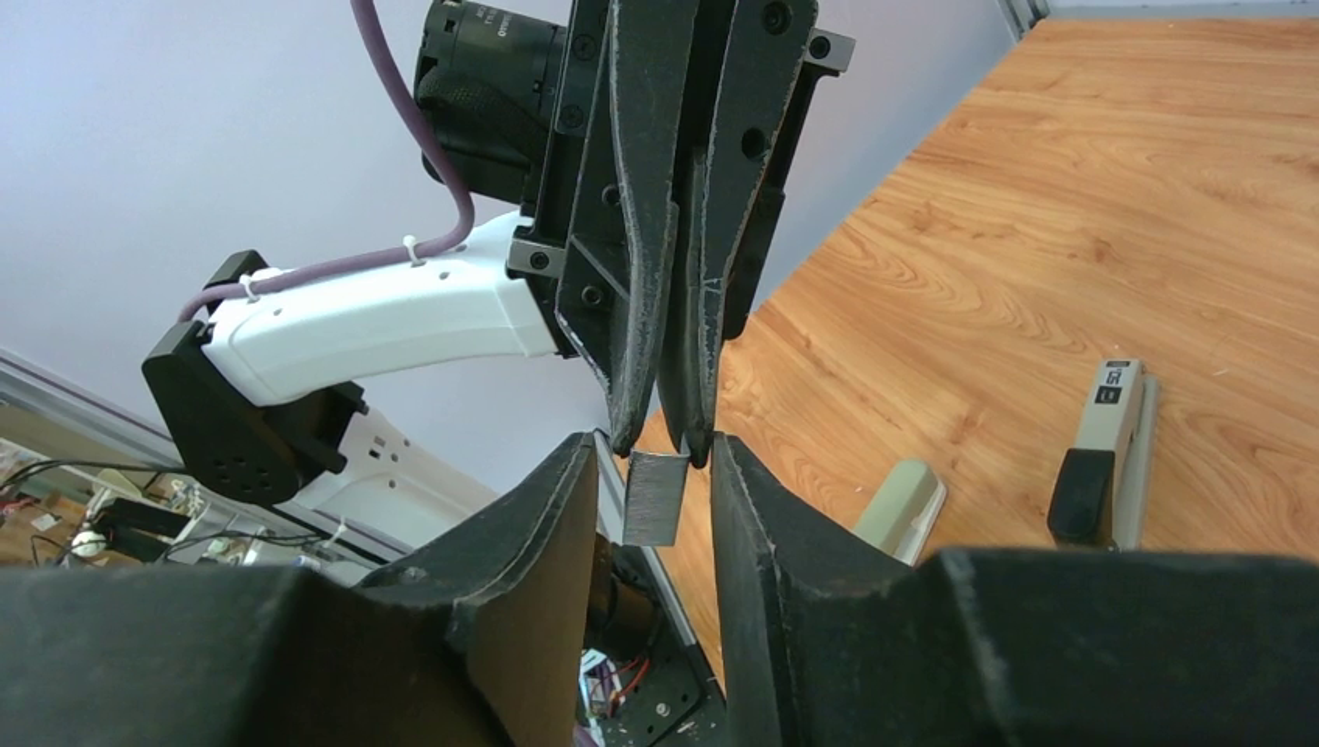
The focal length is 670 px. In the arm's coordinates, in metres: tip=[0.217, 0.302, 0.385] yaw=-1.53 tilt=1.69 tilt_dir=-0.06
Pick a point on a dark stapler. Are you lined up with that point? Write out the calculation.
Dark stapler: at (1102, 452)
Spot straight below the gripper: (626, 450)
Error right in the image ≈ 0.092 m
Error up in the image ≈ 0.164 m
Image right, in the arm's axes = (cos(yaw), sin(yaw)) = (cos(-1.53), sin(-1.53)) = (0.041, -0.999)
Image up, in the arm's axes = (-sin(yaw), cos(yaw)) = (0.999, 0.041)
Move = error right × image right + error up × image up = 0.092 × (0.041, -0.999) + 0.164 × (0.999, 0.041) = (0.168, -0.085) m
Target = tip + move = (0.217, 0.302) + (0.168, -0.085) = (0.385, 0.217) m
Length of the move = √(0.168² + (-0.085)²) = 0.188 m
Lined up (within 0.02 m)? 0.188 ≥ 0.02, so no
